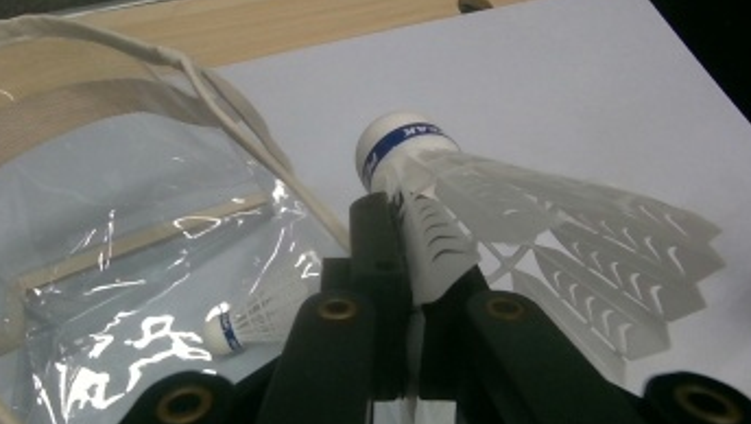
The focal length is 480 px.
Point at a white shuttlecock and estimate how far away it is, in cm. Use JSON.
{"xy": [256, 322], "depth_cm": 31.1}
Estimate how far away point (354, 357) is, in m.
0.06
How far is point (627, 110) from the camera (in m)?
0.53
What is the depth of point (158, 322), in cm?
32.7
